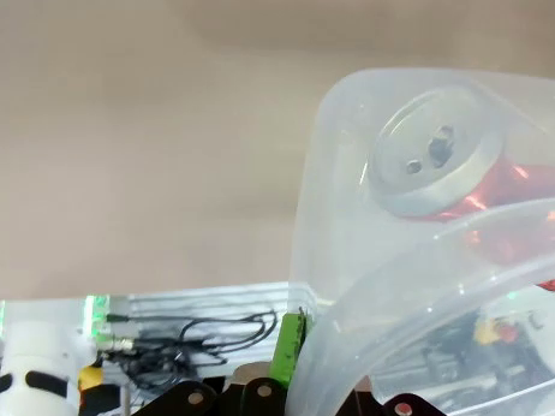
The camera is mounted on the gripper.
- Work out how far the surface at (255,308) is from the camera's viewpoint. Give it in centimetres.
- 72.7 cm
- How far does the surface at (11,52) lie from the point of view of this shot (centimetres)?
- 24.0 cm
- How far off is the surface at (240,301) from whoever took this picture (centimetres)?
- 70.7 cm
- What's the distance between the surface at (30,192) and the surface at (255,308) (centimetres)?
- 47.6 cm
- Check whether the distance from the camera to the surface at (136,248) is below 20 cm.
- Nope
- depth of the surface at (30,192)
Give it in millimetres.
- 320 mm
